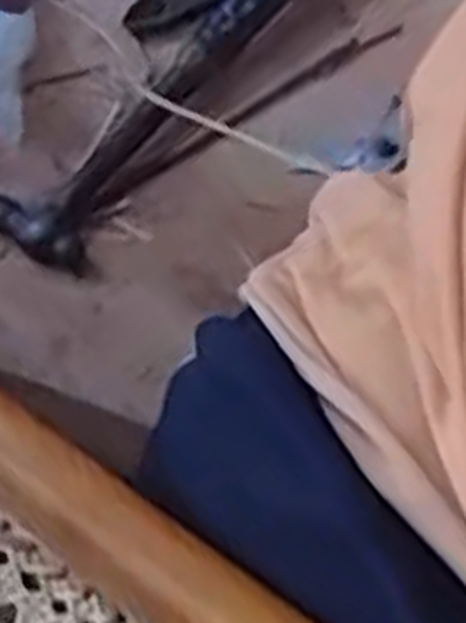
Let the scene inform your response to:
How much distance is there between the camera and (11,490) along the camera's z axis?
0.41 metres

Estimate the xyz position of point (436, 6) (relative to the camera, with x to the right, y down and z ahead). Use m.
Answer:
(0.112, -0.168, 0.666)

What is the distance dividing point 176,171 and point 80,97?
0.248 feet

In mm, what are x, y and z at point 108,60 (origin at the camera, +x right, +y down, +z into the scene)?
(-68, -135, 641)

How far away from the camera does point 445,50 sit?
380mm

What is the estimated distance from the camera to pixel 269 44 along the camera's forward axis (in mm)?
638

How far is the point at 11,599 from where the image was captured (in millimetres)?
396

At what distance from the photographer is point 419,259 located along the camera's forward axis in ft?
1.22

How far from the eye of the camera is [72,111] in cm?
62.5

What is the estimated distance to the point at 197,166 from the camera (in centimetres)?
60.1

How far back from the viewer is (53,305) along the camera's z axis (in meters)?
0.56

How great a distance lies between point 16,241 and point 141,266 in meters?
0.06

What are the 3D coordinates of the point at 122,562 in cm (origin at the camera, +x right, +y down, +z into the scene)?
(-3.7, 8.4, 39.7)

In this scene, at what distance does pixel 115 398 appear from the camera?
0.53 meters

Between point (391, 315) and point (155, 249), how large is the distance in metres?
0.21

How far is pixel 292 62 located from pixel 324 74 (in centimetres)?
1.8
